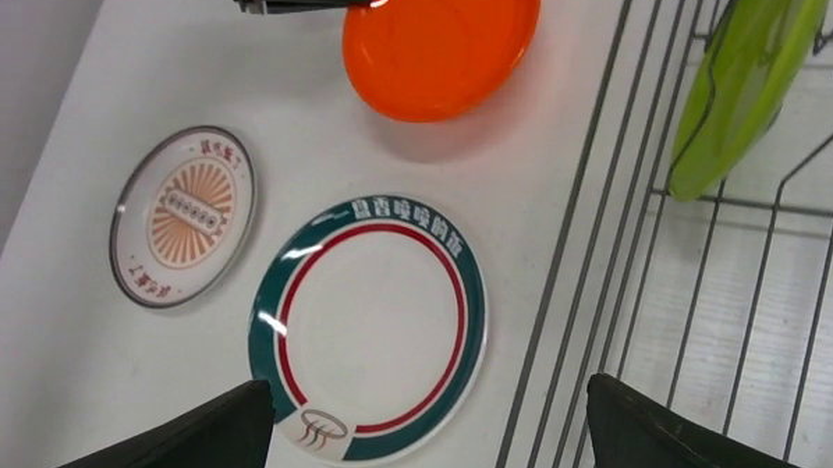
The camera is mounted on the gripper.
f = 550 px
Horizontally in the image, is the orange plate at [435, 45] on the left or the right of the dish rack at [738, 302]? left
For the dish rack at [738, 302] to reach the plain lime green plate at [762, 38], which vertical direction in the image does it need to move? up
in the photo, which way should the gripper shift sideways to get out of the way of the plain lime green plate at [762, 38]? left
Moving forward 9 cm, would the gripper's fingertips stop short of the plain lime green plate at [762, 38]? (yes/no) yes
Down or up in the picture: which way must the orange plate at [435, 45] go to end up at the dish rack at [738, 302]? down
